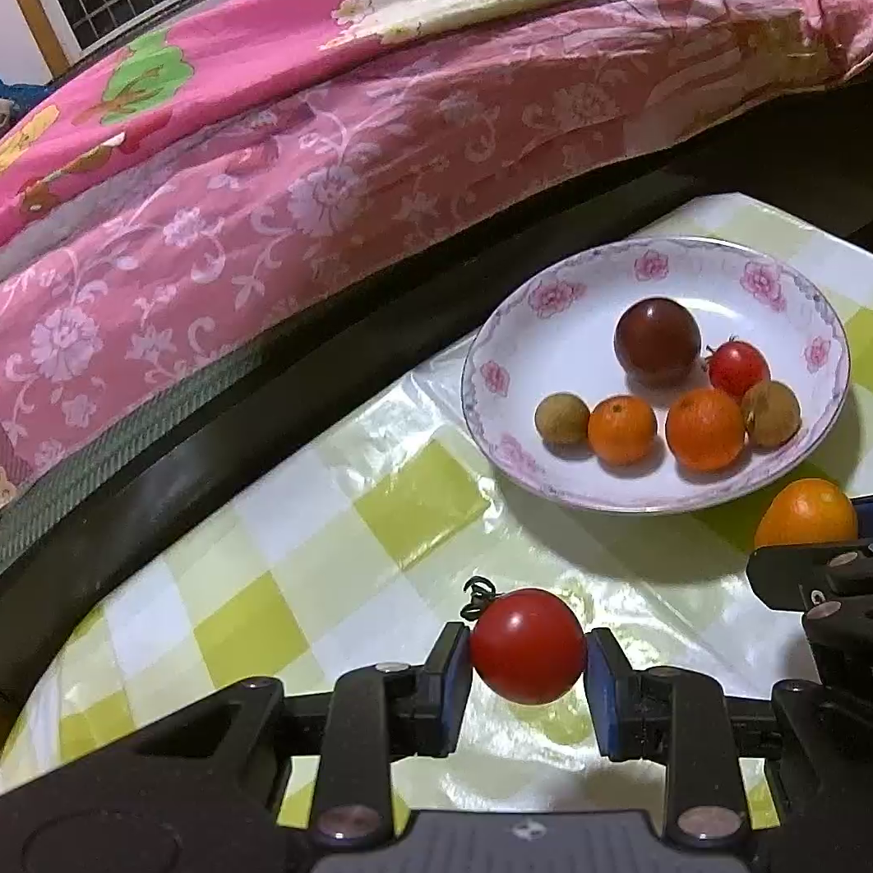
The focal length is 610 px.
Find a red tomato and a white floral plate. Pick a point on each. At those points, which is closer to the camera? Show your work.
Red tomato: at (528, 646), depth ~ 14.0 cm
White floral plate: at (523, 337), depth ~ 32.0 cm
Compare the depths: 14.0 < 32.0
Closer to the camera: red tomato
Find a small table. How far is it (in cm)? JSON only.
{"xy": [407, 495], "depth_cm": 30.3}
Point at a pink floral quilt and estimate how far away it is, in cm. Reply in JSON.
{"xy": [294, 167], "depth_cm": 27.2}
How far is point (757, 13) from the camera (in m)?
0.322
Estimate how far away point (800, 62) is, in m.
0.353
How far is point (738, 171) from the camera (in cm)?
39.1
